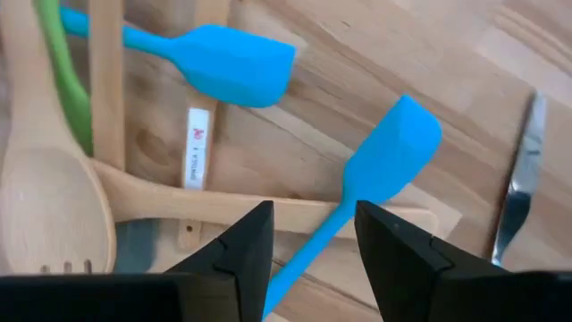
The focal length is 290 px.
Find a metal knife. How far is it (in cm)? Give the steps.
Pixel: (523, 170)
Endpoints: (510, 176), (537, 183)
Size in the image = √((537 − 510)² + (183 − 176)²) = 28 px
Real size ≈ 1.8 cm
Distance from the camera = focal length × real size / size in the image = 290 × 1.8 / 28 = 18.6 cm
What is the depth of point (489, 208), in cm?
18.9
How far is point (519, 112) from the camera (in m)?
0.18
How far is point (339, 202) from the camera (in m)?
0.19
